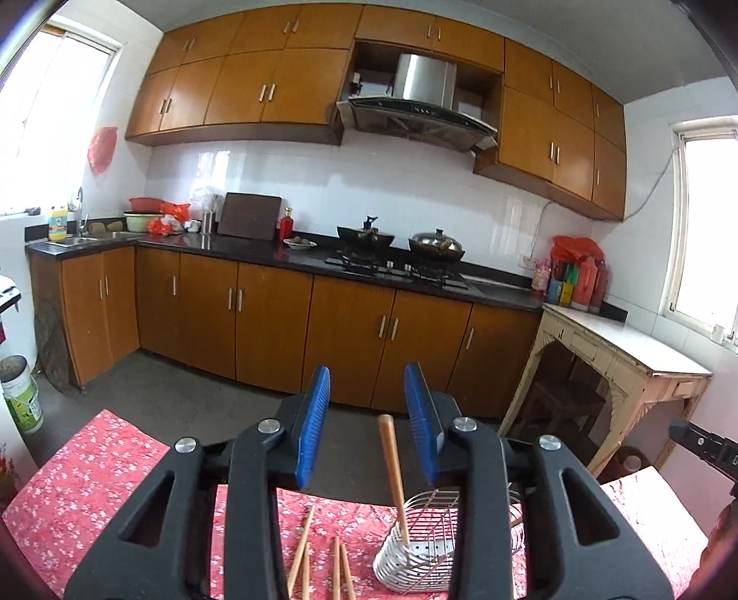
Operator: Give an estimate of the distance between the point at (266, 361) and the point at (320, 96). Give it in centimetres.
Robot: about 143.1 cm
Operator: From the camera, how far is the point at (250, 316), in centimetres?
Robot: about 131.1 cm
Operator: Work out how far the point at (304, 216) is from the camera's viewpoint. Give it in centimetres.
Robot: about 174.3 cm
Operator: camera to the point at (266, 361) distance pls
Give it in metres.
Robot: about 1.377 m
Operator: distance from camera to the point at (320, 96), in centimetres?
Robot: about 121.9 cm
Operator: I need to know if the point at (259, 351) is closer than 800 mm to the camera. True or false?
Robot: false
